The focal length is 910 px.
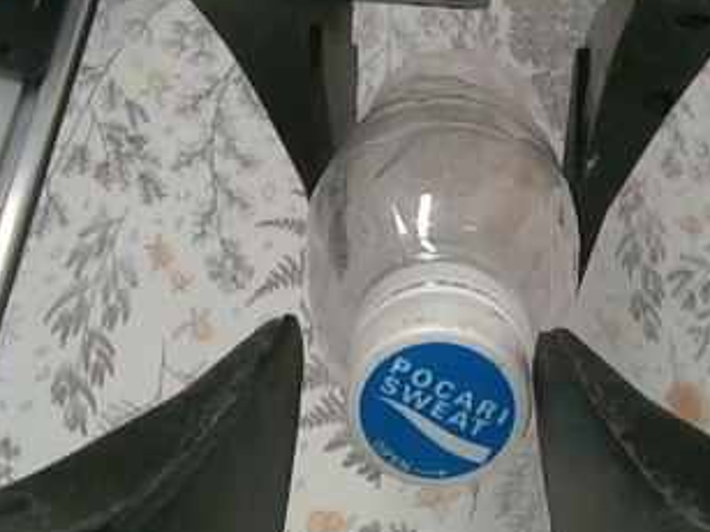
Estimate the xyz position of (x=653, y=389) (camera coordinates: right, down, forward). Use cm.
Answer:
(17.4, 7.2, 52.2)

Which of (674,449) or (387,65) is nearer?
(674,449)

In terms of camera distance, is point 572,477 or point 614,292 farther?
point 614,292

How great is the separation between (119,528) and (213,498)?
0.02 meters

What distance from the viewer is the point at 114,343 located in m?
0.44

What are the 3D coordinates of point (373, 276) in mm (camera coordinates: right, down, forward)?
(4, 2, 164)

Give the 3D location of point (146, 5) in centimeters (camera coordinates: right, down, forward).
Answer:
(-11.3, -14.2, 50.1)

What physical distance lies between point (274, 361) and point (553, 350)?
0.133ft

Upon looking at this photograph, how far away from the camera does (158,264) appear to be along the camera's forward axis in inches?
18.06

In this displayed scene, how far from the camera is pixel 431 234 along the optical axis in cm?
16.6

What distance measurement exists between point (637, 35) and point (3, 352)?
13.27 inches

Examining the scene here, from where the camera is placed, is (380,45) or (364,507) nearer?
(364,507)

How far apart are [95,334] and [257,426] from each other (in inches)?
13.56

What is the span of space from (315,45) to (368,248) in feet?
0.20

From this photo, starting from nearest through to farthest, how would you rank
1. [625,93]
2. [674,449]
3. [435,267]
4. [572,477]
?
[674,449] < [572,477] < [435,267] < [625,93]

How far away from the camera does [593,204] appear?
8.63 inches

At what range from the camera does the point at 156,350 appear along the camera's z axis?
446mm

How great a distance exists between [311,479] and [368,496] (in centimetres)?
3.0

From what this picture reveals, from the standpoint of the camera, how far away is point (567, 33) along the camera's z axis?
23.14 inches

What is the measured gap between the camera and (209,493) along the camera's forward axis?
9.1 centimetres

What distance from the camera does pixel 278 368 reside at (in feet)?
0.42

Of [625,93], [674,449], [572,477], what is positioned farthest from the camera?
[625,93]

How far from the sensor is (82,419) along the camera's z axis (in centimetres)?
42.6
